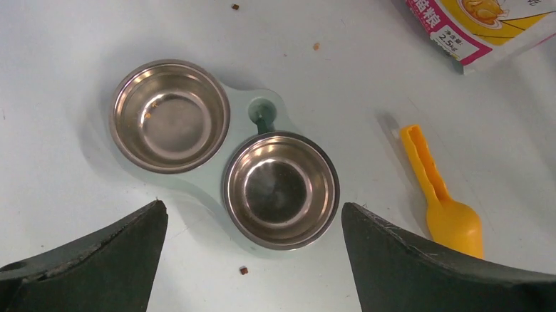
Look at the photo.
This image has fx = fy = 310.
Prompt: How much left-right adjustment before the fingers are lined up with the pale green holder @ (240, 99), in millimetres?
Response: left by 14 millimetres

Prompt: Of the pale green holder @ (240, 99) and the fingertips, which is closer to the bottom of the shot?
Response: the fingertips

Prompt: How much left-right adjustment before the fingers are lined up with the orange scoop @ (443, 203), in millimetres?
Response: right by 249 millimetres

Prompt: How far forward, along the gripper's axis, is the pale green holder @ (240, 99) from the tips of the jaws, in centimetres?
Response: 20.8 centimetres

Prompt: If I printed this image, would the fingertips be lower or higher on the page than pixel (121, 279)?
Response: higher

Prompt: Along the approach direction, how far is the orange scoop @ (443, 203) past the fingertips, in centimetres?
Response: 13.9 centimetres

